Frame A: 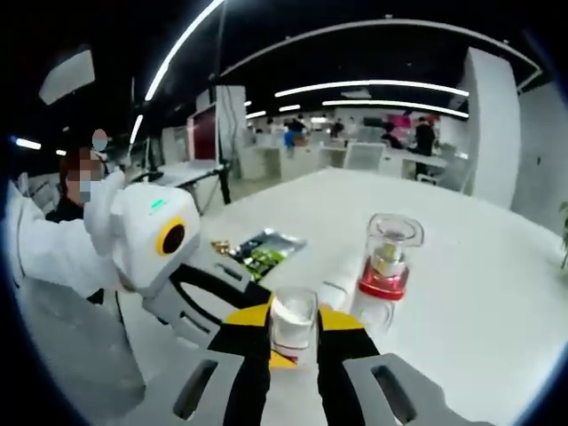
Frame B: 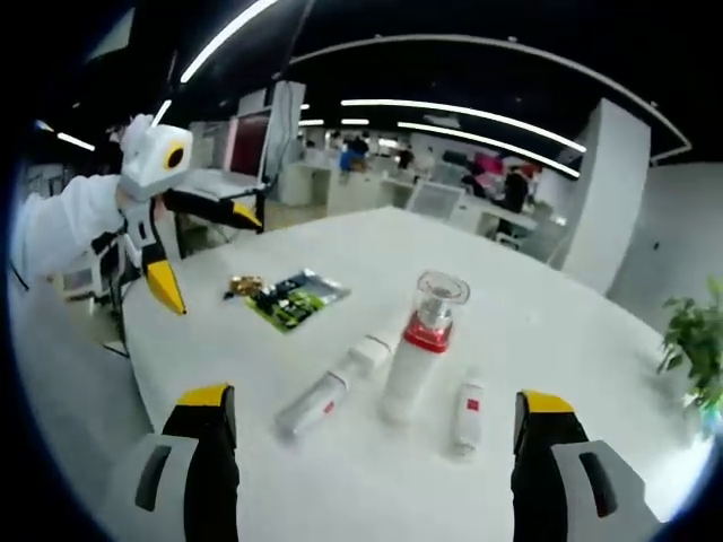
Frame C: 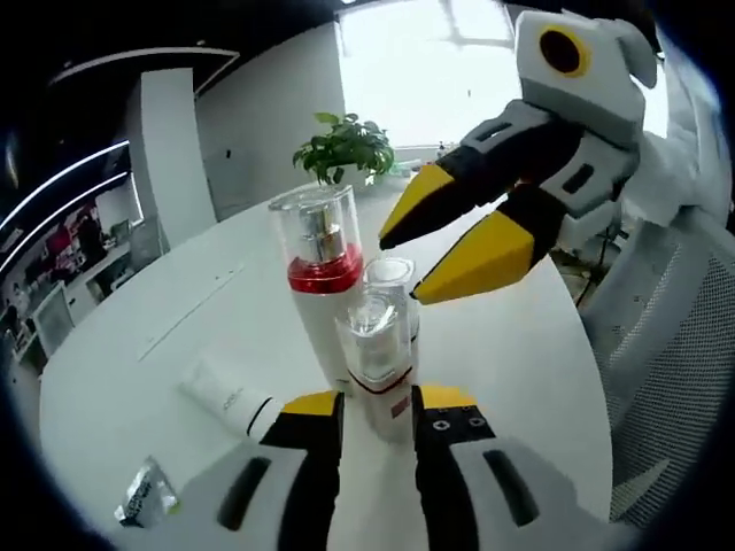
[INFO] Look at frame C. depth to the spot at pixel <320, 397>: 97 mm.
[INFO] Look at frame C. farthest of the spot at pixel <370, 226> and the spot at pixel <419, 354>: The spot at pixel <370, 226>.
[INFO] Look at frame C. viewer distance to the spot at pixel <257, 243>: 562 mm.
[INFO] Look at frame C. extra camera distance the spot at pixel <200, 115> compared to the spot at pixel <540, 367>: 2169 mm.
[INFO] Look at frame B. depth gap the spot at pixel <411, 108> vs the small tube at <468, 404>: 3528 mm.
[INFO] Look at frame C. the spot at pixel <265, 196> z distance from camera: 2698 mm.
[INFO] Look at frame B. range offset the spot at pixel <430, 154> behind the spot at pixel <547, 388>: 3799 mm.
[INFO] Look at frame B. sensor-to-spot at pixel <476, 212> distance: 2118 mm.
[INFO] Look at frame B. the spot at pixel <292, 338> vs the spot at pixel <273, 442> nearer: The spot at pixel <273, 442>.
